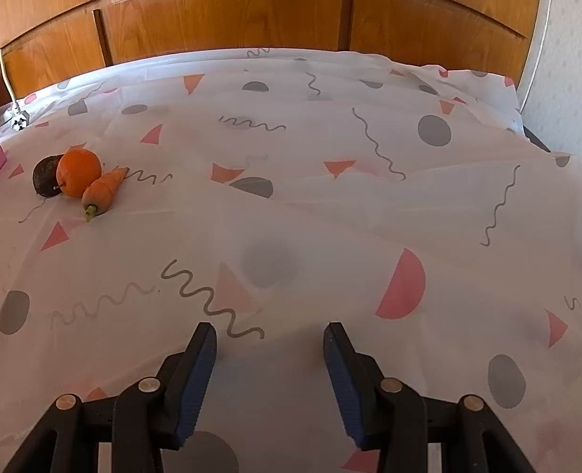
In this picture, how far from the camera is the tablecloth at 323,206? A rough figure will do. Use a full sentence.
The tablecloth at 323,206 lies at roughly 18 cm from the camera.

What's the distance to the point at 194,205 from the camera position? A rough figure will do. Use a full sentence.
Looking through the camera, the point at 194,205 is about 18 cm away.

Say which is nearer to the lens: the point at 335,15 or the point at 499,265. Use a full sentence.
For the point at 335,15 versus the point at 499,265, closer to the camera is the point at 499,265.

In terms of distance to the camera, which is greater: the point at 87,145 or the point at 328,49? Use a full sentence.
Of the point at 87,145 and the point at 328,49, the more distant from the viewpoint is the point at 328,49.

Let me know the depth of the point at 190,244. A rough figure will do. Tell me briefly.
The depth of the point at 190,244 is 16 cm.

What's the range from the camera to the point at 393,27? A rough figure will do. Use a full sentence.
The image puts the point at 393,27 at a depth of 35 cm.

